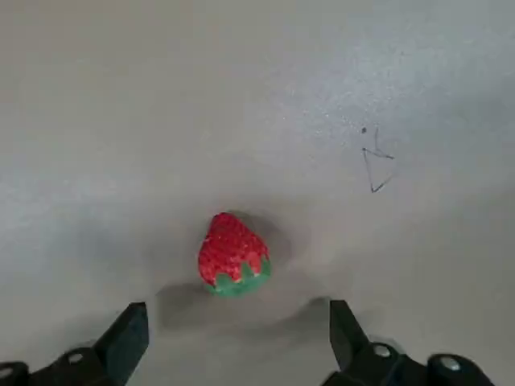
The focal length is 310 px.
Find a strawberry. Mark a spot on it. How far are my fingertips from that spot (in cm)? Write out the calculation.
Where the fingertips would meet: at (241, 303), depth ~ 15.6 cm
Strawberry: at (233, 254), depth ~ 13.3 cm
Forward = object depth - fingertip depth = 13.3 - 15.6 = -2.3 cm
Right of the fingertips ~ -0.2 cm
Down from the fingertips ~ -2.9 cm
Distance = sqrt(forward**2 + right**2 + down**2) = sqrt((-2.3)**2 + (-0.2)**2 + (-2.9)**2) = 3.7 cm
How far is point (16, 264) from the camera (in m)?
0.152
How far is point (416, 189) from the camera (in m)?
0.149
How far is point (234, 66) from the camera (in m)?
0.146
